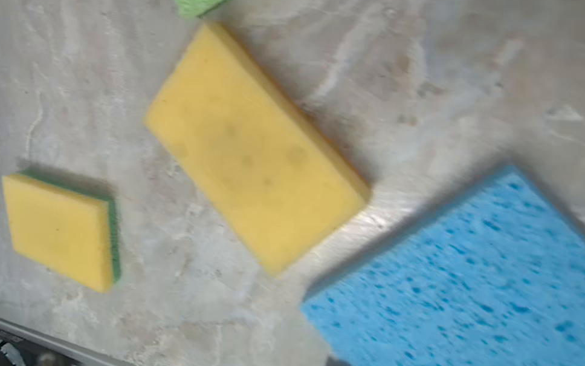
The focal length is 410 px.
[request] What is the distance between the camera and pixel (355, 106)? Tell me briefly.
[reply] Roughly 20.7 cm from the viewpoint.
[request] For this image, determine the depth of pixel (158, 151). Tell me briefly.
[reply] I'd say 25.8 cm.
[request] the depth at pixel (404, 189)? Tell me briefly.
[reply] Approximately 21.4 cm.
[request] How far back from the lens is pixel (476, 170)? Tell me briefly.
[reply] The camera is 20.1 cm from pixel (476, 170).
[request] Which one is closer up, pixel (132, 37) or pixel (165, 272)? Tell me briefly.
[reply] Pixel (132, 37), I think.
